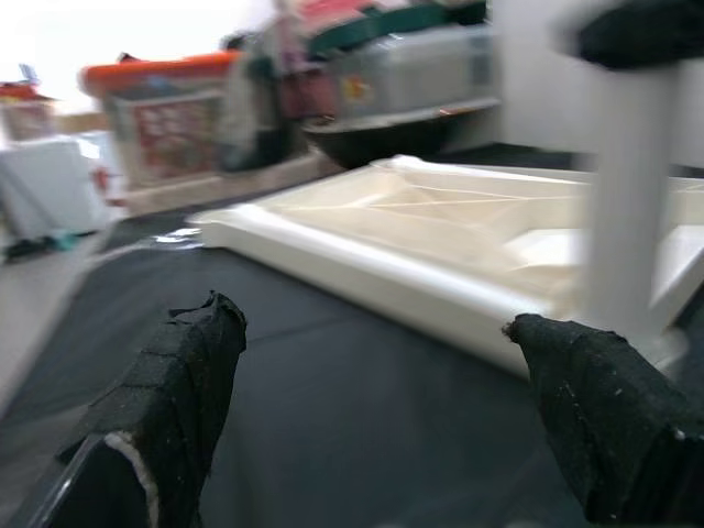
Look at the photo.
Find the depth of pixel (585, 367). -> Around 7.8cm
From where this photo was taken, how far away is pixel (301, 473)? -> Around 21.8cm
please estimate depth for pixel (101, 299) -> Around 45.7cm
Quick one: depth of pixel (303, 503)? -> Around 20.3cm
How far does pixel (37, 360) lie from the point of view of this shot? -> Around 36.0cm
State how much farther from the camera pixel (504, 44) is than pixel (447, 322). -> Around 59.2cm
